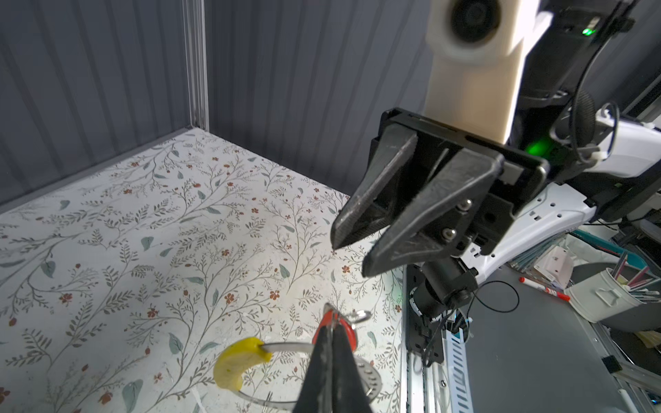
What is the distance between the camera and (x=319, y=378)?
6.7 cm

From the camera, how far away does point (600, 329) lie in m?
0.619

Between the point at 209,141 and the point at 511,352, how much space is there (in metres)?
0.903

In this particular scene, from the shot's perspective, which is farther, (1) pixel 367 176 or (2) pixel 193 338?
(2) pixel 193 338

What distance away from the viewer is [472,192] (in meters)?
0.121

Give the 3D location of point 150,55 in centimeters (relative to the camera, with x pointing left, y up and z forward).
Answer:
(43.1, 33.8, 55.5)

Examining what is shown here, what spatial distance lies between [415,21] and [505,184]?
51.1 cm

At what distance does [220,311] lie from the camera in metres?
0.377

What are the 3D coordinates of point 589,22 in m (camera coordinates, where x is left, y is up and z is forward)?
(-0.161, 0.107, 0.144)

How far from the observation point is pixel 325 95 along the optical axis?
624 mm

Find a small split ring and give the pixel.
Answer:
(359, 315)

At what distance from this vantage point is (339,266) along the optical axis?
51.2 cm

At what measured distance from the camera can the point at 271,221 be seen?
545 millimetres

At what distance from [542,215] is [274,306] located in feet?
1.530

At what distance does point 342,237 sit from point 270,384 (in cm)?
31.6

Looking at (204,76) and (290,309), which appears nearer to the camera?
(290,309)

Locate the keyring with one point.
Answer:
(286,346)

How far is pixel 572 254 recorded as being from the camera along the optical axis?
861 mm

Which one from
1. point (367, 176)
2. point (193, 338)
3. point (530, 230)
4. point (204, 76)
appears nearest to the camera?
point (367, 176)
